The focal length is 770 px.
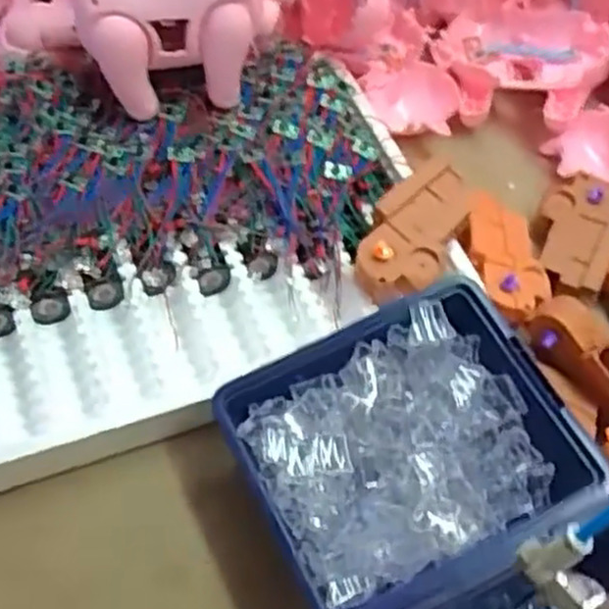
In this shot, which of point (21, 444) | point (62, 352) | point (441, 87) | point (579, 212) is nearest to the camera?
point (21, 444)

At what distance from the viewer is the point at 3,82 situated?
499mm

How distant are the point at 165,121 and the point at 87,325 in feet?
0.487

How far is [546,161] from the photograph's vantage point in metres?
0.612

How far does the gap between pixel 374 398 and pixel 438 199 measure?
0.148 meters

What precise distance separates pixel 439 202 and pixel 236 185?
5.10 inches

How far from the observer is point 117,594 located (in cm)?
39.7

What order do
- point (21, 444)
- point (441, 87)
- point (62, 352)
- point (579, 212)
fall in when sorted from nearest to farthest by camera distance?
point (21, 444) → point (62, 352) → point (579, 212) → point (441, 87)

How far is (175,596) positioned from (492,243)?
0.296m

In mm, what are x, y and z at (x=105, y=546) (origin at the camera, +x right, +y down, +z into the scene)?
(-107, 131, 407)

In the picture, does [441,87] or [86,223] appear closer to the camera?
[86,223]

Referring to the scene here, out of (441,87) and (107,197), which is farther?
(441,87)

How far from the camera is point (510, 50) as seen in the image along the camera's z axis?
24.19 inches

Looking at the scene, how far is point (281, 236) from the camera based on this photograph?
49.2 cm

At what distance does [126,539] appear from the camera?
1.341 ft

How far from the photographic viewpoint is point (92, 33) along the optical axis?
0.481 m

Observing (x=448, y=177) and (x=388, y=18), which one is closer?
(x=448, y=177)

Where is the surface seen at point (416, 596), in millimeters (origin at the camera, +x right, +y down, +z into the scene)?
(53, 139, 360)

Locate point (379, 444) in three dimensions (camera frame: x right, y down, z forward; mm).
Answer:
(40, 76, 414)

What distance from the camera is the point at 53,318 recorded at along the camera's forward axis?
47.5 cm

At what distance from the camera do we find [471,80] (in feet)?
1.984

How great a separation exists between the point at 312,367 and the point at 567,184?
0.254 meters

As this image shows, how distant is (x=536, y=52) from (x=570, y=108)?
2.16 inches
